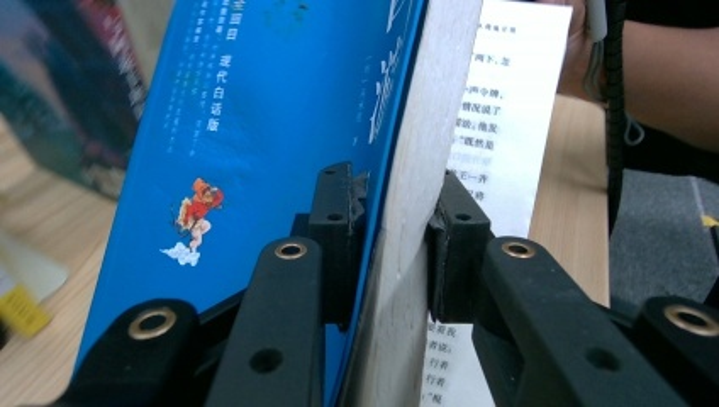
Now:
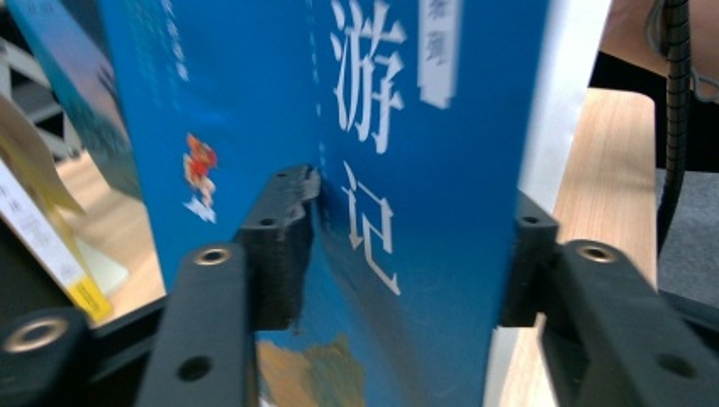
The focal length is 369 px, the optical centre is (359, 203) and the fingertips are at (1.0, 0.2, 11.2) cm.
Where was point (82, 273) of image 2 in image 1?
[10, 281]
